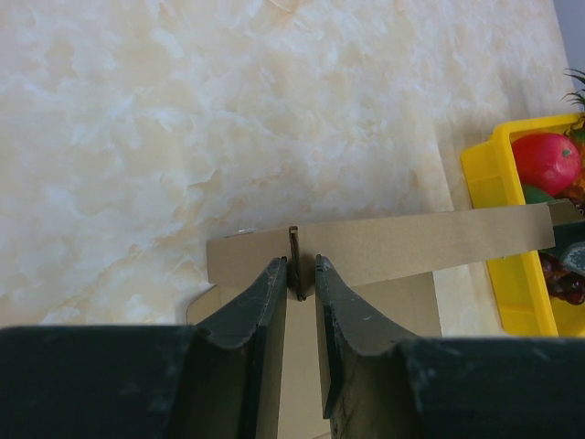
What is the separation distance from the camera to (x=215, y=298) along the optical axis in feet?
0.833

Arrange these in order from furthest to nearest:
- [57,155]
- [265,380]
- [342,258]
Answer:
[57,155], [342,258], [265,380]

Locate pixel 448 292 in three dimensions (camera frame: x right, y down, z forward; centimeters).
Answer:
(16.0, 7.6, 37.6)

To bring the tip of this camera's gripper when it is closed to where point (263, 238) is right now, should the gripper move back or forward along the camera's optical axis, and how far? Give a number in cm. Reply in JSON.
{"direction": "forward", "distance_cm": 2.9}

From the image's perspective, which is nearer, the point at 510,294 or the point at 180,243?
the point at 180,243

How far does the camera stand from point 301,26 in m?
0.324

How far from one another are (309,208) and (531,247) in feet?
0.532

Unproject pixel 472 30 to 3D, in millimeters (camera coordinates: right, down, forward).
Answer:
(227, -246, 459)

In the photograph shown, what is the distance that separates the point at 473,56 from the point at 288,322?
0.410 metres

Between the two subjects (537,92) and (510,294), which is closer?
(510,294)

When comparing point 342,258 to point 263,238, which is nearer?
point 342,258

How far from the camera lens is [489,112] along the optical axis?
1.493 feet

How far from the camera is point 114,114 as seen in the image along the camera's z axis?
0.781ft

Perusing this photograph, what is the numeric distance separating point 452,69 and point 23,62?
1.382 ft

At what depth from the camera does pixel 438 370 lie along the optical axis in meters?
0.031

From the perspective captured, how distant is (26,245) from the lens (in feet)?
0.677

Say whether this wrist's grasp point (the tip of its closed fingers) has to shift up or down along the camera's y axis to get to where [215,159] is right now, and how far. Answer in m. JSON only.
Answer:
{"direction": "up", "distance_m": 0.065}

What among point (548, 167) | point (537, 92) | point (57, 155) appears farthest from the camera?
point (537, 92)

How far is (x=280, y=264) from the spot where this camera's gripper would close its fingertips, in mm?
17

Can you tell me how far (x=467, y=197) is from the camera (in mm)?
411

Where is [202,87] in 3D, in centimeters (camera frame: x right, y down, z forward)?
(-7.2, -10.1, 27.1)

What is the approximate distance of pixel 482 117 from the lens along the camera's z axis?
1.462 ft

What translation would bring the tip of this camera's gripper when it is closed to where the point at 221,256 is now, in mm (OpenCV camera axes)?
(-50, 5, 84)

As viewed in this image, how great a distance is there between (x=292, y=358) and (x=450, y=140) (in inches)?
11.79

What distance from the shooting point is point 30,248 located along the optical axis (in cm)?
20.7

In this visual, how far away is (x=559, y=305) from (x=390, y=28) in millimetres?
388

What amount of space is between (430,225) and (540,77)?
0.510 m
